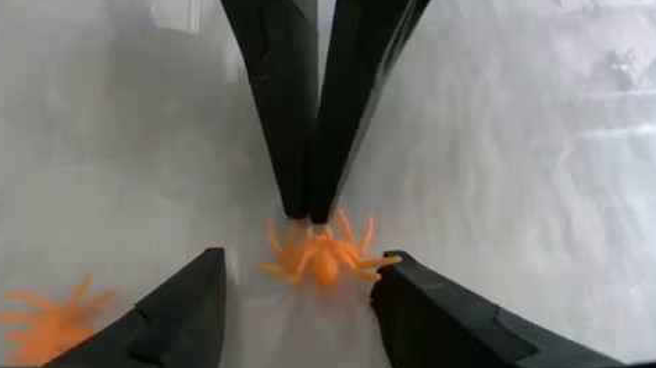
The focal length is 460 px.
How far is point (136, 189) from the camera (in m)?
0.11
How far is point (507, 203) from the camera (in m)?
0.12
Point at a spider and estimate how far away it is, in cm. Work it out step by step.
Location: (321, 252)
Opposite edges: (324, 226), (333, 287)
Span in pixels = √((333 - 324)² + (287 - 226)²) = 62 px
Physical span ≈ 1.4 cm
Distance = focal length · physical span / span in pixels = 460 · 1.4 / 62 = 10.4 cm
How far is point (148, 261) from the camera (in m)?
0.10
